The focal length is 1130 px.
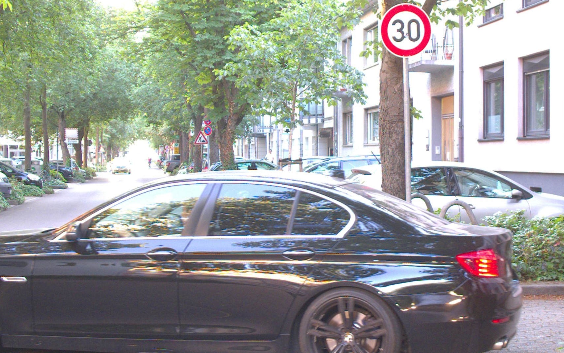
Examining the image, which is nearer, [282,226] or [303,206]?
[303,206]

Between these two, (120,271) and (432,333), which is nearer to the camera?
(432,333)

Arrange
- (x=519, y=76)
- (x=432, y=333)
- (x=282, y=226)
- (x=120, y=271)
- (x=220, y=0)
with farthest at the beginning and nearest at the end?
(x=220, y=0)
(x=519, y=76)
(x=282, y=226)
(x=120, y=271)
(x=432, y=333)

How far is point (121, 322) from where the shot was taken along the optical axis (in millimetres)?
7915

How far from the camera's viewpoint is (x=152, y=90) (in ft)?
242

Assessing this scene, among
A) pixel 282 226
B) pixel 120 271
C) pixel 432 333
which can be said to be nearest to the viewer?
pixel 432 333

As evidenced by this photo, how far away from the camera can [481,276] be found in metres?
7.42

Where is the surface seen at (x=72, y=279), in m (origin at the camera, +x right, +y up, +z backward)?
(-1.47, -0.72, -7.89)

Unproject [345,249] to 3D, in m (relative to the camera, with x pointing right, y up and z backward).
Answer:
(0.43, -0.49, -7.64)

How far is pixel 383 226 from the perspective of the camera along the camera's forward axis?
7.66 metres

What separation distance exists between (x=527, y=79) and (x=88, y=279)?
67.4 feet

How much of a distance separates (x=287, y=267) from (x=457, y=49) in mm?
25930

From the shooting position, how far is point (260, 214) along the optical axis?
8.90 meters

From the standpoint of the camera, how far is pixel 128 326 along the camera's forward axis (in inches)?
310

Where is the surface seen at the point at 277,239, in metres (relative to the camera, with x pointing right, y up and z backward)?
(-0.04, -0.48, -8.71)

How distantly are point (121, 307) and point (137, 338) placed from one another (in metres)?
0.24

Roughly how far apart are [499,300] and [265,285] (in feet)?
5.13

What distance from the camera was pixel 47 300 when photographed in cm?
810

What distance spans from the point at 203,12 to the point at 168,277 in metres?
30.9

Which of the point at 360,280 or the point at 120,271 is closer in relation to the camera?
the point at 360,280

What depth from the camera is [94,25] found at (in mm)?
43242

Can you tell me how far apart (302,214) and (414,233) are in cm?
77

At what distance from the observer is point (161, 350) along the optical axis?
7887 millimetres
